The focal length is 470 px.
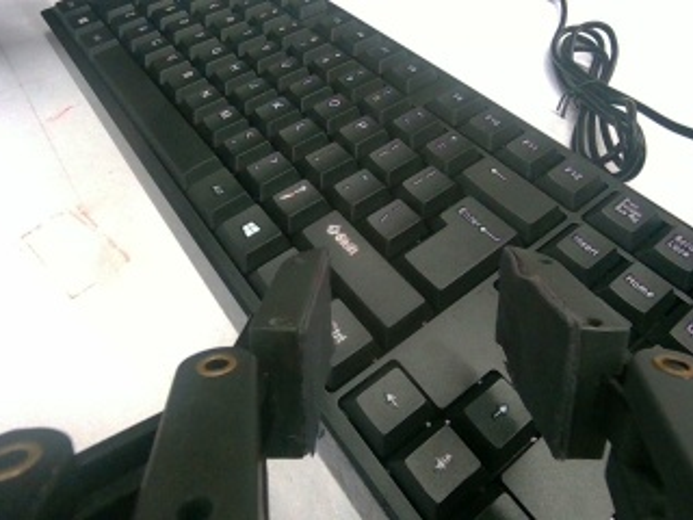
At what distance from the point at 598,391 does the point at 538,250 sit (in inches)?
3.23

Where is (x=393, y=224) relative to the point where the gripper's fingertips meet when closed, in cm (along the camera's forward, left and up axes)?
(3.9, 0.0, 1.8)

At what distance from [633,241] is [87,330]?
0.582ft

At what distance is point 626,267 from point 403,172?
0.256ft

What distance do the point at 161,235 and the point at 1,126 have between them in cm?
12.0

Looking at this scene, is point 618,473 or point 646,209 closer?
point 618,473

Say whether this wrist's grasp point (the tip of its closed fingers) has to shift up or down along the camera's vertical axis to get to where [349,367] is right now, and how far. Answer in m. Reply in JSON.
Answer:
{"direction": "down", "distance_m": 0.022}

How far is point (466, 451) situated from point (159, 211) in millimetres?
146

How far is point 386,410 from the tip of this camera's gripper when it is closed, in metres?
0.032

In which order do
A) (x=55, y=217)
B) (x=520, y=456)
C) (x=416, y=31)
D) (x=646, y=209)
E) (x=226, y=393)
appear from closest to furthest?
(x=226, y=393) → (x=520, y=456) → (x=646, y=209) → (x=55, y=217) → (x=416, y=31)

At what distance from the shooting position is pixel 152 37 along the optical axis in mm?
238

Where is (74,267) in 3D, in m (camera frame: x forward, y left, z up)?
(0.176, 0.099, -0.003)

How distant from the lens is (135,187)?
0.201 meters

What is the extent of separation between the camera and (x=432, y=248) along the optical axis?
14.4 centimetres

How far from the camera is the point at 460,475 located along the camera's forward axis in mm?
106

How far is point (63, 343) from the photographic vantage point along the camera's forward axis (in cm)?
15.7

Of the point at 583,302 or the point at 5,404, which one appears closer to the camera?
the point at 583,302

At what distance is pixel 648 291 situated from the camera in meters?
0.128

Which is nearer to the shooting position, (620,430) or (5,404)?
(620,430)

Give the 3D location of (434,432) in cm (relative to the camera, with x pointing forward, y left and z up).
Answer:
(11.3, -2.1, -4.2)

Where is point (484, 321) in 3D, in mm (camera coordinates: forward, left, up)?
(132, -39, -18)

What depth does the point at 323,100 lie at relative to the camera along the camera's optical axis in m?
0.197

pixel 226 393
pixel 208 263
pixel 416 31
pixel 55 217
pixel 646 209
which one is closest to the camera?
pixel 226 393

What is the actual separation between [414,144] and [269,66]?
8.7 centimetres

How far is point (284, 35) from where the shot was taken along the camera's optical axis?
0.748 ft

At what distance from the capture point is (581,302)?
0.073m

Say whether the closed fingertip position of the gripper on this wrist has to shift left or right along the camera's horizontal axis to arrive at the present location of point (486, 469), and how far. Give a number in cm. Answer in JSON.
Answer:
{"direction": "right", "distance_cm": 1.8}
